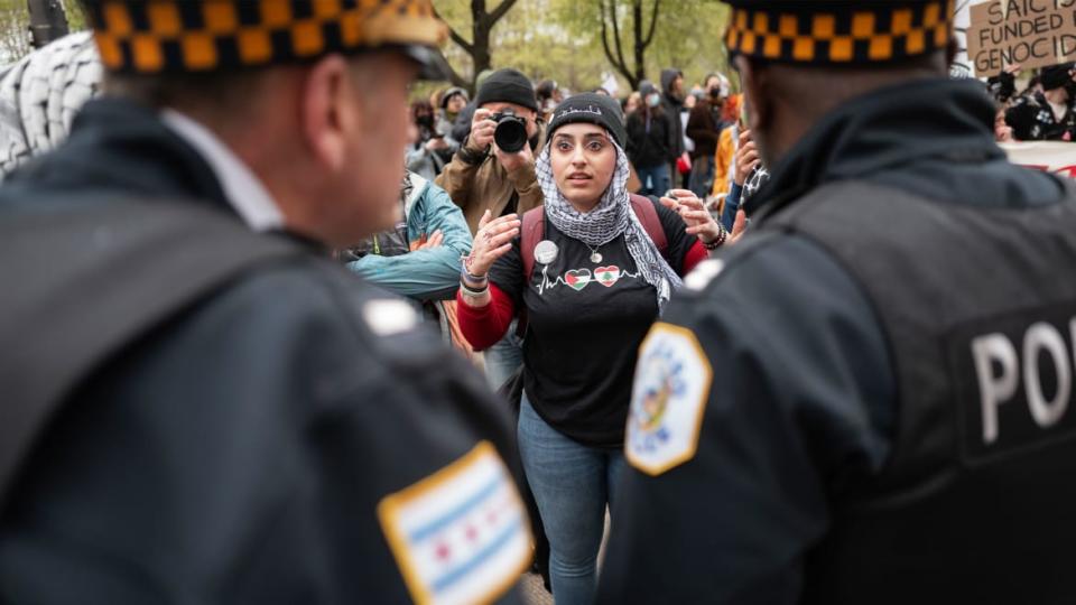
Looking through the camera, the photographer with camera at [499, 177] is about 139 inches away.
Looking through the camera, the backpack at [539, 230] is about 103 inches away.
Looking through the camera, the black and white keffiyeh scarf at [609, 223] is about 102 inches away.
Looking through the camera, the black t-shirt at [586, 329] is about 99 inches away.
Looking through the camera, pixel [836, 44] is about 64 inches away.
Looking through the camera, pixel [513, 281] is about 103 inches away.
